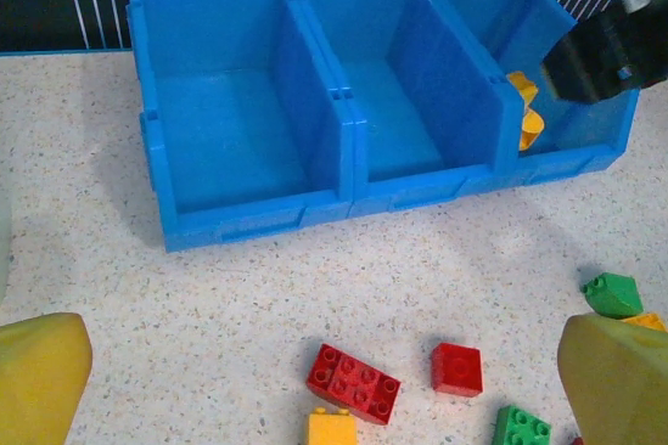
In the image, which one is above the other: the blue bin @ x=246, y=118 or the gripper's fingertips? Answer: the blue bin @ x=246, y=118
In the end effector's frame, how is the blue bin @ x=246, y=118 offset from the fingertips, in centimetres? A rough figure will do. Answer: left: 8, down: 11, forward: 40
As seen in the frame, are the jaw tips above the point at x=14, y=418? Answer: yes
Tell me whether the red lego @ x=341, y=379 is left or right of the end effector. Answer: right
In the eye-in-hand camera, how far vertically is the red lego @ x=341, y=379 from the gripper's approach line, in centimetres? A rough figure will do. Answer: down: 21
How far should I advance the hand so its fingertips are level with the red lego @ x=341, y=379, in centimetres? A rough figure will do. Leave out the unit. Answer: 16
